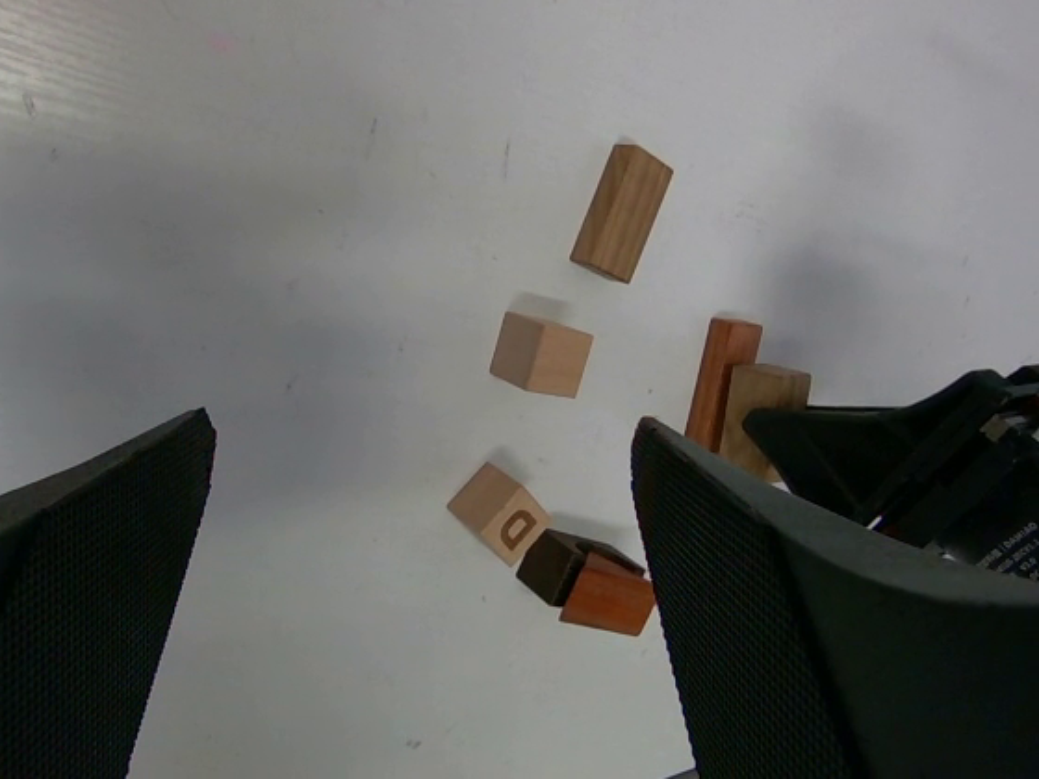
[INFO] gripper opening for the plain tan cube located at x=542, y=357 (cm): 4.0
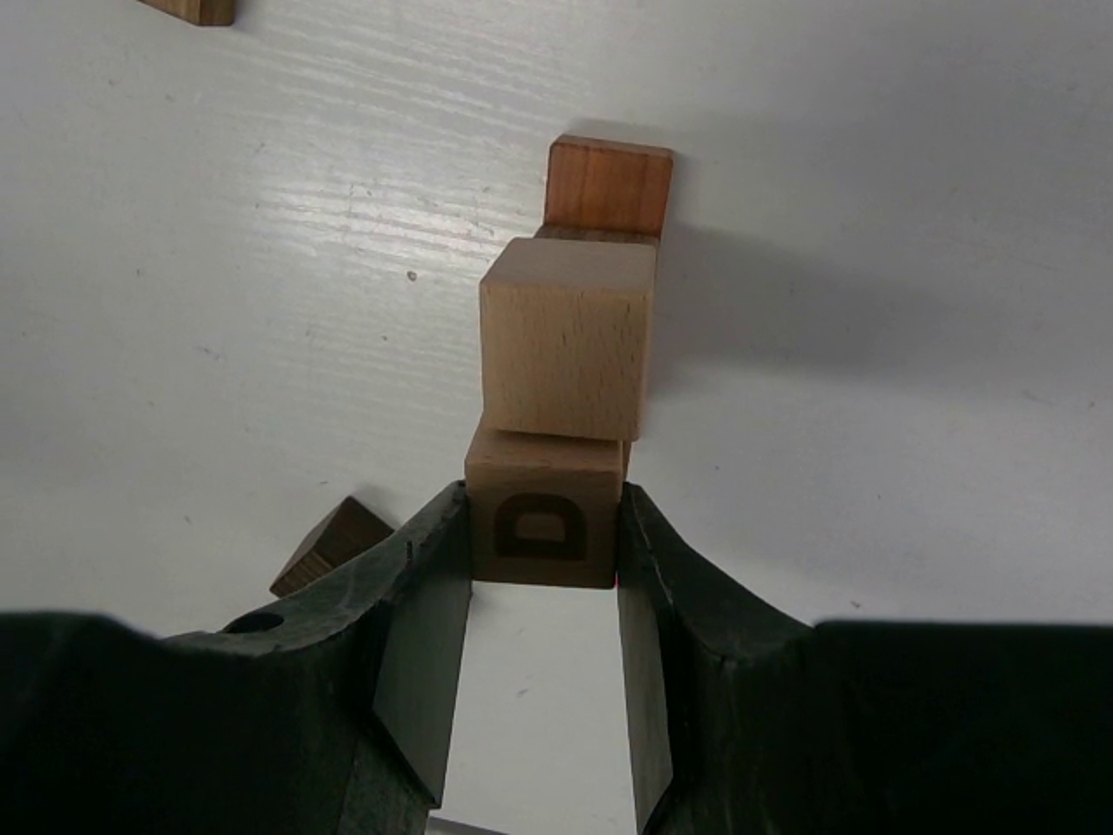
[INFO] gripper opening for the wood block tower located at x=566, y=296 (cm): 3.0
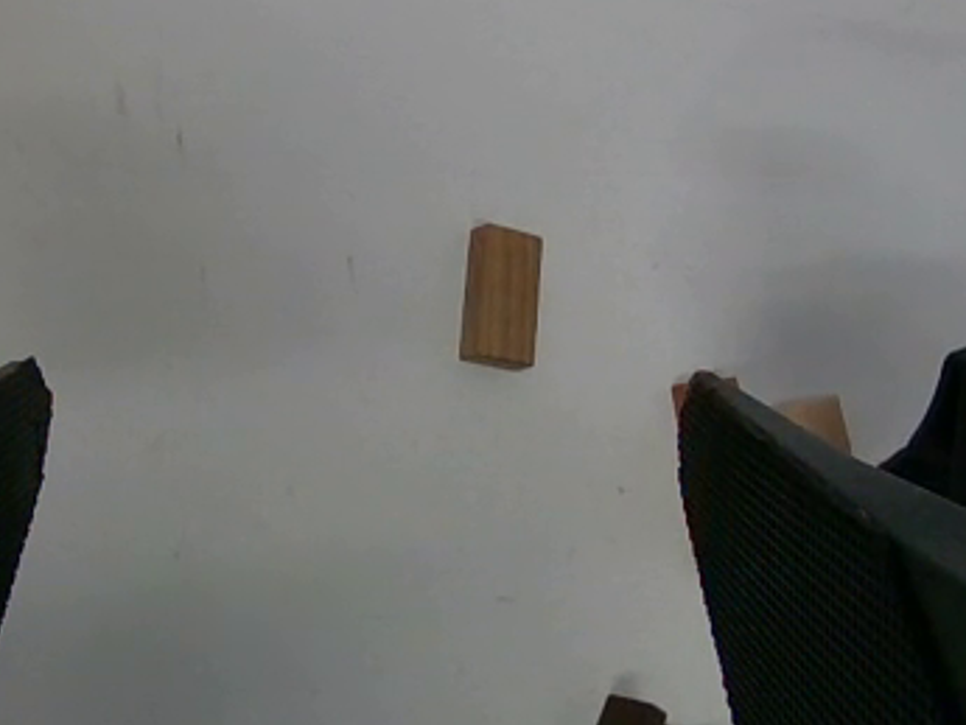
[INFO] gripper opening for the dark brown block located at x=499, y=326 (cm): 3.2
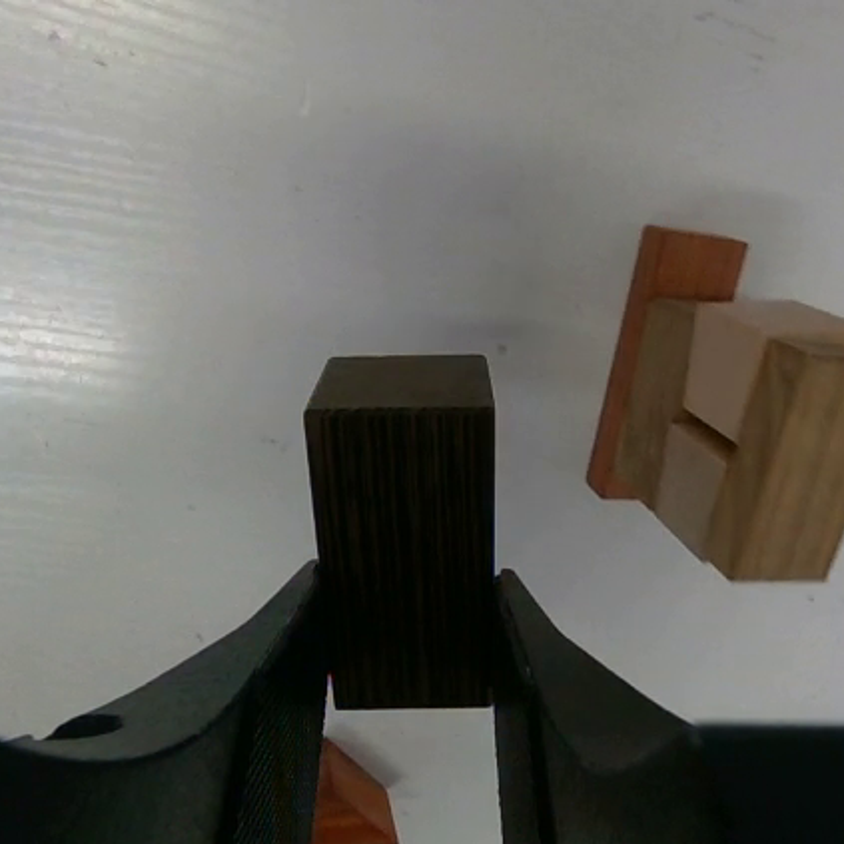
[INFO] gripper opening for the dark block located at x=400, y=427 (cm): 2.9
